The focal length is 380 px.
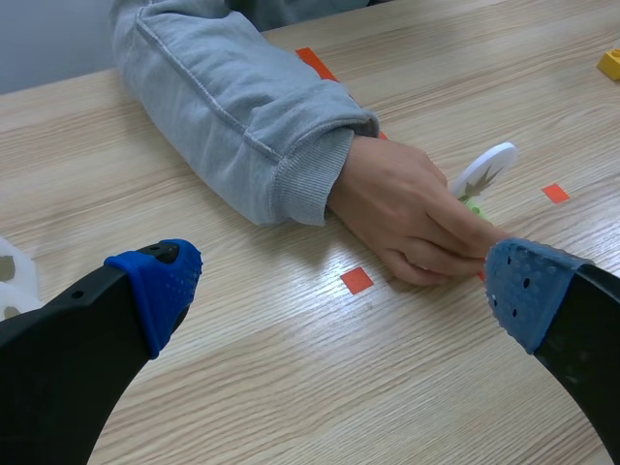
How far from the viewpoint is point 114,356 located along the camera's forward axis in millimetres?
82

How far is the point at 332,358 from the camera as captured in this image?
0.888 ft

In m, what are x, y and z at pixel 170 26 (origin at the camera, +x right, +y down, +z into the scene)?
(-0.123, -0.185, 0.325)

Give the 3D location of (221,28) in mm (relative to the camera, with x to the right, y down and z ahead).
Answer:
(-82, -189, 336)

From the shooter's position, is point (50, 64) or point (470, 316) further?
point (50, 64)

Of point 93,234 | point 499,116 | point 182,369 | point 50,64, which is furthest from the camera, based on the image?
point 50,64

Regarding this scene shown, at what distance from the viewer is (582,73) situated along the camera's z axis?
0.46 metres

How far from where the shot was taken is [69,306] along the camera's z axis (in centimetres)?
7.1

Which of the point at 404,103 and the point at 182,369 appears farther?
the point at 404,103

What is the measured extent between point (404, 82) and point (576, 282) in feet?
1.38

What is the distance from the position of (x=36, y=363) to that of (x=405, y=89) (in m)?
0.45

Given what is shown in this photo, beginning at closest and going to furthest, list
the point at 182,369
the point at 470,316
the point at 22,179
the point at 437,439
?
the point at 437,439
the point at 182,369
the point at 470,316
the point at 22,179

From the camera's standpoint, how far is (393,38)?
500mm

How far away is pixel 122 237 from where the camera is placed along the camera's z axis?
32.7cm

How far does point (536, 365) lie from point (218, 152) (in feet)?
0.93

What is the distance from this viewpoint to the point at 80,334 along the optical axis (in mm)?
72

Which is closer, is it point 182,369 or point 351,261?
point 182,369

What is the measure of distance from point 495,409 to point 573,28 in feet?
1.75

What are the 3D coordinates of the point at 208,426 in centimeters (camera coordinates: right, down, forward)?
(-6.8, 12.2, 24.7)

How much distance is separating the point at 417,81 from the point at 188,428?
1.388 feet

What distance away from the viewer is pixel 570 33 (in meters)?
0.51

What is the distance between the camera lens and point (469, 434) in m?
0.24

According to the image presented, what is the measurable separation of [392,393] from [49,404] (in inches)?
9.03
